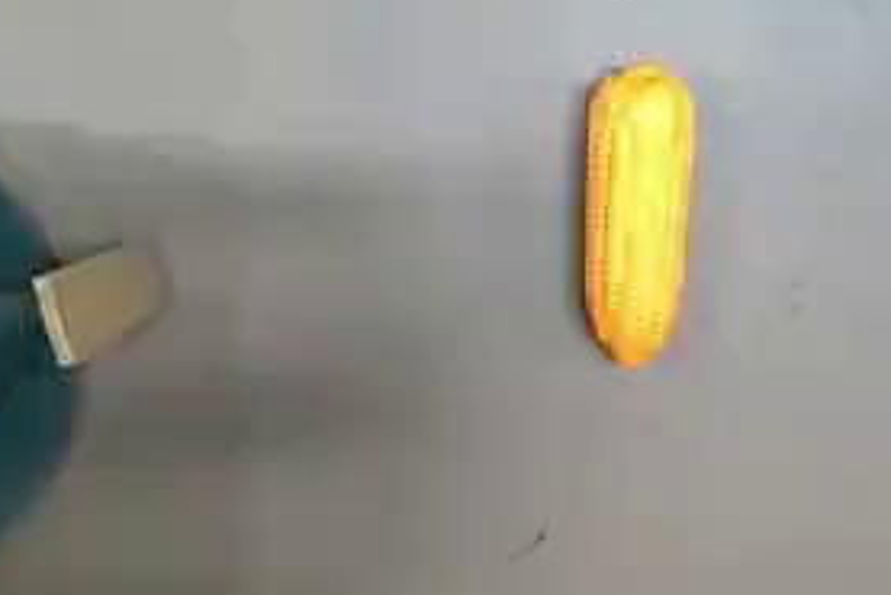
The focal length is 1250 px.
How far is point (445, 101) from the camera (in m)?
0.57
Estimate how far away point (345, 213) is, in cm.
58.3
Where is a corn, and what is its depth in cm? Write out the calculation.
Location: (641, 107)
Edge pixels: (641, 65), (641, 361)
Apparent size = 361 - 65 = 296 px
Actual size: about 13.2 cm
Depth = focal length * actual size / apparent size = 1250 * 13.2 / 296 = 55.7 cm
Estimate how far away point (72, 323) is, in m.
0.47
